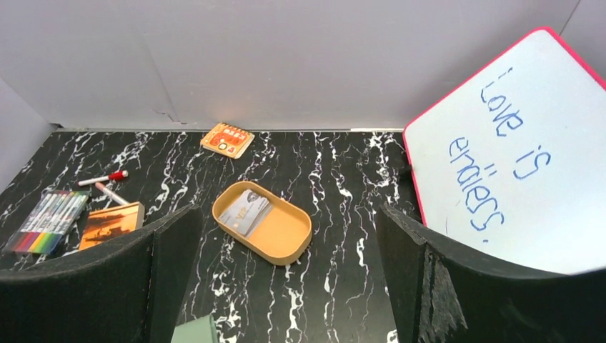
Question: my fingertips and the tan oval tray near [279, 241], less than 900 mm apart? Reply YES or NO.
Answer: YES

